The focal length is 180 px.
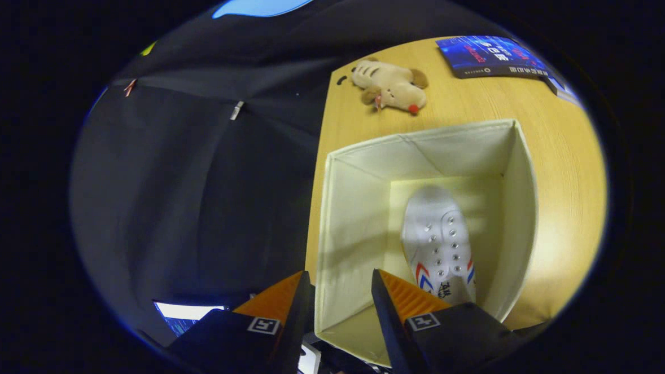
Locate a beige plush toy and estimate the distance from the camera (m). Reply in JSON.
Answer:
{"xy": [389, 86], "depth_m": 0.314}

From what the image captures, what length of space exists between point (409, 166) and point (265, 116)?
844 mm

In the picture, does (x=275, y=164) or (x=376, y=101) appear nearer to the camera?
(x=376, y=101)

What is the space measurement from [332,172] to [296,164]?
28.05 inches

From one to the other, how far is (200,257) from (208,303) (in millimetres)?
253

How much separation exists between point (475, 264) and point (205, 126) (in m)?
1.03

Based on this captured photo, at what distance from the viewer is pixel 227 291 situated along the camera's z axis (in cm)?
59.5

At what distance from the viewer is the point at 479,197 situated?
0.690 ft

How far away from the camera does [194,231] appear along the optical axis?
0.59m

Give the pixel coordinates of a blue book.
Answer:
(488, 55)

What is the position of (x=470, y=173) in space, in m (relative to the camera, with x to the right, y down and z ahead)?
(0.196, -0.027, 0.212)

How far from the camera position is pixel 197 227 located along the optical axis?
60.1 cm

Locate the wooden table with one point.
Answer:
(561, 176)

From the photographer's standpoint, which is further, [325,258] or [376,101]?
[376,101]

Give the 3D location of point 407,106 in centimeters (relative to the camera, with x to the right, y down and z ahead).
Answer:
(14.3, -18.2, 30.9)

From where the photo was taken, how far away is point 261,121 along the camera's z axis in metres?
0.82

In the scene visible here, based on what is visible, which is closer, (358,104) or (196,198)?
(358,104)

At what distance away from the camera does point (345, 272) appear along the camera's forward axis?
0.700 ft

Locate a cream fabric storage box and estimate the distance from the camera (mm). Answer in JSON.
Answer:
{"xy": [359, 216], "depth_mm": 240}

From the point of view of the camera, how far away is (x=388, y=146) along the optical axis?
180 millimetres

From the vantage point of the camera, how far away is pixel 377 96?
0.33 metres

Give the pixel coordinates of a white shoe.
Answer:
(437, 241)
